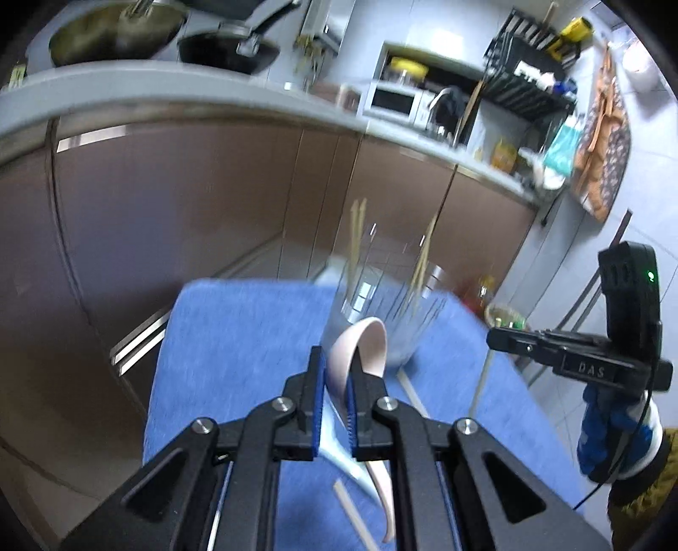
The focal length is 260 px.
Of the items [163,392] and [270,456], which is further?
[163,392]

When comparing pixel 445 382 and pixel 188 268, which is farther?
pixel 188 268

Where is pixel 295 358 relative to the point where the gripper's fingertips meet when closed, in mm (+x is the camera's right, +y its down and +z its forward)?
(-54, 63, 207)

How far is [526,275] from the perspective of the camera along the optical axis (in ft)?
3.004

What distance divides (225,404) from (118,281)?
0.724 ft

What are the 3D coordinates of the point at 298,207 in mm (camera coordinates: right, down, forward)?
(-112, -239, 762)

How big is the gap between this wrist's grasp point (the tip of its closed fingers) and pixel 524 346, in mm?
148

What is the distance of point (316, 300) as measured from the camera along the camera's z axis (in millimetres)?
446

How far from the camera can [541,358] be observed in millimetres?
141

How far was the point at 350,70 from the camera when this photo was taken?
4.229 feet

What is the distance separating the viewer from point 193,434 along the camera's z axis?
61 millimetres

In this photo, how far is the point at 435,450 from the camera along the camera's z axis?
2.59 inches

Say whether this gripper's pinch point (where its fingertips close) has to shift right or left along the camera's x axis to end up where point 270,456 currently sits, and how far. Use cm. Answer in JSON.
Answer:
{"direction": "left", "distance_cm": 1.8}

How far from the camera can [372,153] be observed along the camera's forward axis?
1083mm

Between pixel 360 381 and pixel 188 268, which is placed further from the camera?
pixel 188 268

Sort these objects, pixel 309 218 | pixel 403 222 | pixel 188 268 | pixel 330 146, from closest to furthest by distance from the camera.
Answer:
pixel 188 268 → pixel 330 146 → pixel 309 218 → pixel 403 222

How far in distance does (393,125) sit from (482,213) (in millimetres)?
845

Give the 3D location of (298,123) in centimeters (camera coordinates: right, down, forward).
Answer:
(-8.8, -38.8, 53.2)

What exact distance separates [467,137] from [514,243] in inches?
30.82

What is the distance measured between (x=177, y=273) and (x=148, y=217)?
0.128 meters

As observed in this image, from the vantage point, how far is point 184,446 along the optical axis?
0.056 metres

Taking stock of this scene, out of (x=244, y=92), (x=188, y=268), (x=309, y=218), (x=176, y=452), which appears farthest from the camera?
(x=309, y=218)

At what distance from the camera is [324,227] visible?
3.637ft

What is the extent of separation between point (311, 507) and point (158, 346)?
0.357 metres

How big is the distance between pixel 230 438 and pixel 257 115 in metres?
0.498

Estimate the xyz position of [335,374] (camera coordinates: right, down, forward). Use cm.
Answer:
(0.0, 3.7, 10.4)

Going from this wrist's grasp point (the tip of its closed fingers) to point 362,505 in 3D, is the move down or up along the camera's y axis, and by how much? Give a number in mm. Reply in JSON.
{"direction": "down", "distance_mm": 186}
